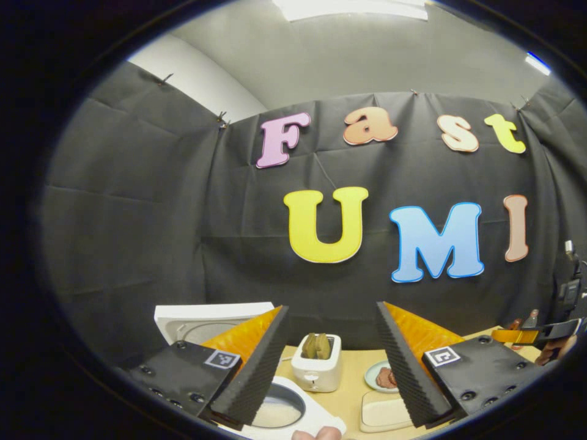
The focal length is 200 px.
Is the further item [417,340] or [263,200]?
[263,200]

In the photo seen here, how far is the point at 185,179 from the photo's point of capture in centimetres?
93.0

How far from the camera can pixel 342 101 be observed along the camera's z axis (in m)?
0.842

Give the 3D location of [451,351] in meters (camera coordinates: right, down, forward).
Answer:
(0.069, 0.072, 0.047)

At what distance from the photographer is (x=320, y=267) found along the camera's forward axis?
73.9 centimetres

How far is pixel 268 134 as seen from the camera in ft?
3.251

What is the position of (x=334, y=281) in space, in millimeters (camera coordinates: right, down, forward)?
(152, 273, 713)

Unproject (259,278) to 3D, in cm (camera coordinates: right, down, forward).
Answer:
(-16.3, 30.1, 84.5)

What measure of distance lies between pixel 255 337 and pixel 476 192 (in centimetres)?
84.4

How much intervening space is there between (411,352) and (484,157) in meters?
0.920

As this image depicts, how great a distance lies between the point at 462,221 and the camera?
0.507 m

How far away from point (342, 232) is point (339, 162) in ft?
1.137

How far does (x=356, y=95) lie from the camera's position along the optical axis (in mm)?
813

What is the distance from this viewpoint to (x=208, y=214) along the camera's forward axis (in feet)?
3.351

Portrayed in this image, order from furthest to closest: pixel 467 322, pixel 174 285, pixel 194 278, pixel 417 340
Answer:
pixel 194 278, pixel 174 285, pixel 467 322, pixel 417 340

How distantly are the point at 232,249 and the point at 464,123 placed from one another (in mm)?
1313

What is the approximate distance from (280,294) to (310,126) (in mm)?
929

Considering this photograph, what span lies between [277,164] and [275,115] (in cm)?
39.2

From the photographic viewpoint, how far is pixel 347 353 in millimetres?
628

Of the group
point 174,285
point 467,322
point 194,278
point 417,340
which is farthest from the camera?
point 194,278

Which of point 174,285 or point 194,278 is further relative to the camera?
point 194,278

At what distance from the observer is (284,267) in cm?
80.2
